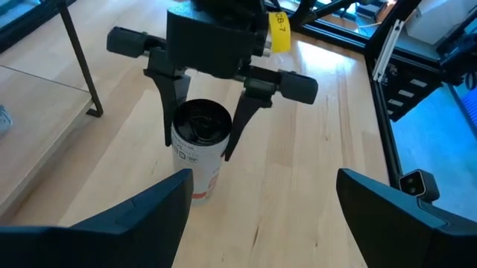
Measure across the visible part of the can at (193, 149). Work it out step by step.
Physical size ≈ 4.8 cm
Endpoints: (172, 144), (221, 157)
Apparent size = sqrt((221 - 172)^2 + (157 - 144)^2) = 51 px
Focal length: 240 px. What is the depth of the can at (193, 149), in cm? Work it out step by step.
Distance from the camera = focal length * physical size / apparent size = 240 * 4.8 / 51 = 22.6 cm
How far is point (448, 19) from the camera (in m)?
2.683
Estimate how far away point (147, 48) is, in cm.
20.6
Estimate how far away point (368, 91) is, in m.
0.585
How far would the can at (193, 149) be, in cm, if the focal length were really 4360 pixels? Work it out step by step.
Distance from the camera = focal length * physical size / apparent size = 4360 * 4.8 / 51 = 410.4 cm
